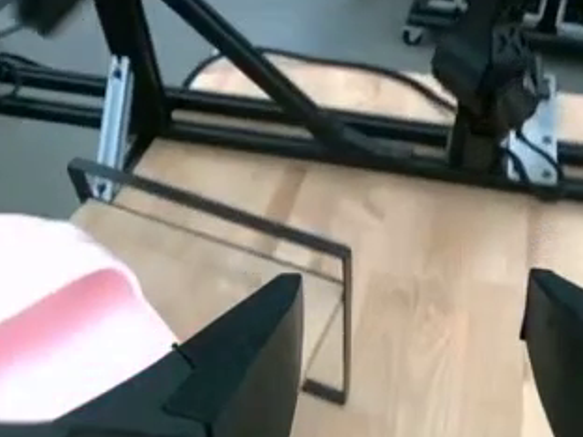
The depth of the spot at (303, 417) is 18.7in.
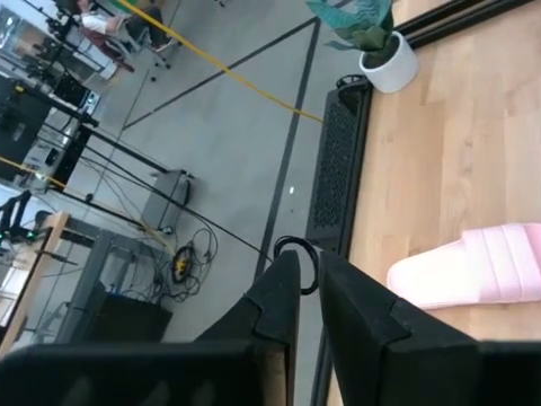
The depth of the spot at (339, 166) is 42.6in.
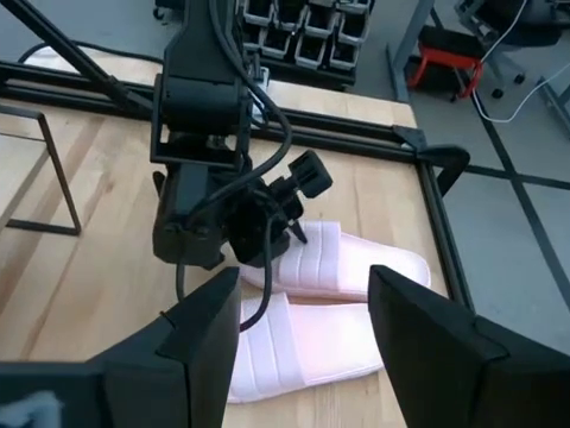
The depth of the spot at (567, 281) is 67.7in.
